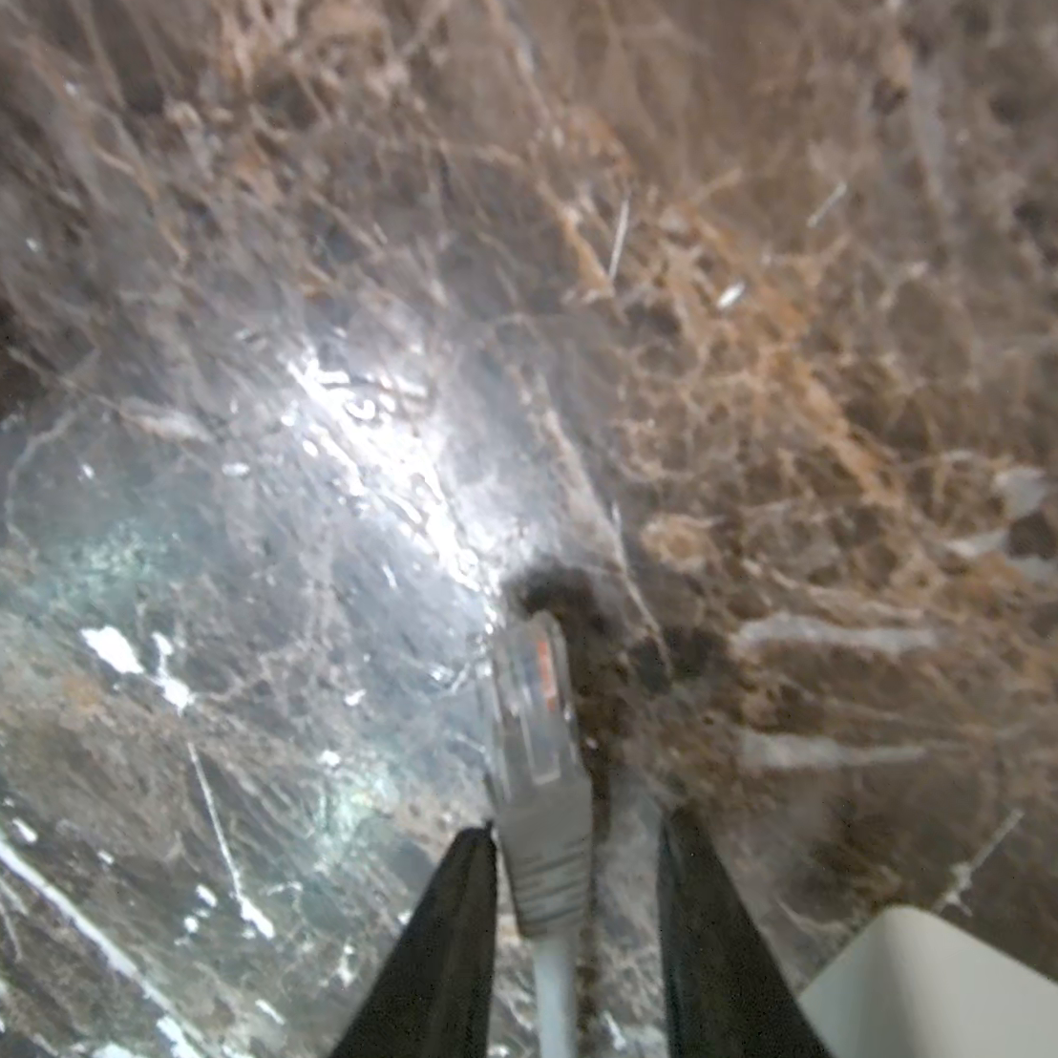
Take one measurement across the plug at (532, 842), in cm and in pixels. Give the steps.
Actual size ≈ 1.3 cm
Endpoints: (499, 846), (593, 837)
Size in the image = √((593 - 499)² + (846 - 837)²) = 94 px
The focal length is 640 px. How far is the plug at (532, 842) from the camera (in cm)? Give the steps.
Distance from the camera = focal length × actual size / size in the image = 640 × 1.3 / 94 = 8.9 cm
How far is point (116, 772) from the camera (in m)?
0.118
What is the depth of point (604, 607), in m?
0.086
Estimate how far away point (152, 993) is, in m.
0.140
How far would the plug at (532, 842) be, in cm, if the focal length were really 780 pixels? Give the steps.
Distance from the camera = focal length × actual size / size in the image = 780 × 1.3 / 94 = 10.8 cm
